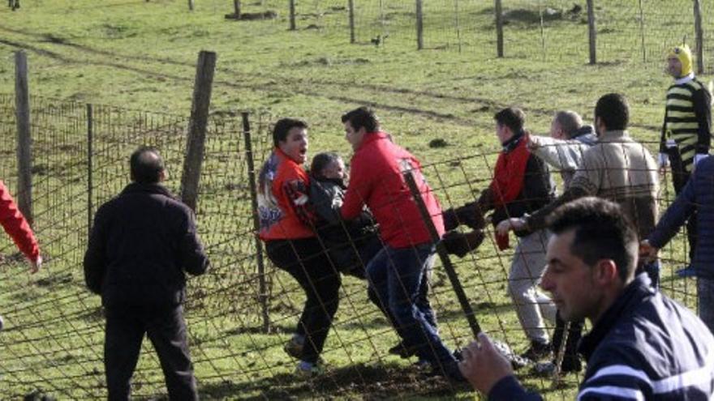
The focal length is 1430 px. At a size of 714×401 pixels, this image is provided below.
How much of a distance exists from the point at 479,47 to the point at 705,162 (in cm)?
2311

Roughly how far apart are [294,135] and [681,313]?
505 centimetres

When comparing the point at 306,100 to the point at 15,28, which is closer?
the point at 306,100

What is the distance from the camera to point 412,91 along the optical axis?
24047 mm

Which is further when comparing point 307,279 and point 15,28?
point 15,28

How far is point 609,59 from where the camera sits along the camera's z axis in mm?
26875

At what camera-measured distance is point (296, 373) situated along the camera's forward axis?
912cm

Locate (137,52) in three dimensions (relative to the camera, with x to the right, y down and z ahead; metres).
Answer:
(-5.09, -3.45, 33.28)

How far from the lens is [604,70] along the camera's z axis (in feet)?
82.8

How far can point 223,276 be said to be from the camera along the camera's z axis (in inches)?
445

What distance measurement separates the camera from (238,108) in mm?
22625

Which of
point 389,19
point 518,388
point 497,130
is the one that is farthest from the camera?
point 389,19

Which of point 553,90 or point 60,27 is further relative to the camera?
point 60,27

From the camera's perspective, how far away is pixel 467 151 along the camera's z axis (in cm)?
1727

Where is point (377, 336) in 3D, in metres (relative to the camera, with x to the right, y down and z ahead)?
(0.14, 0.93, 9.81)

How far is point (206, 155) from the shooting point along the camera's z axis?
1114cm

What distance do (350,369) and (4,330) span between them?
114 inches

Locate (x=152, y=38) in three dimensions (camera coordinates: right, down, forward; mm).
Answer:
(-5143, -4074, 36000)

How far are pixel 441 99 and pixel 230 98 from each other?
3835mm

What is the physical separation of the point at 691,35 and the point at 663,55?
2879 mm

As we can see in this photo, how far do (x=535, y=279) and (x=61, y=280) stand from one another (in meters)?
5.15

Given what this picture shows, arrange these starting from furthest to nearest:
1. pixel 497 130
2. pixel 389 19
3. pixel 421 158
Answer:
pixel 389 19, pixel 421 158, pixel 497 130

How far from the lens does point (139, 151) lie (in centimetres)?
759
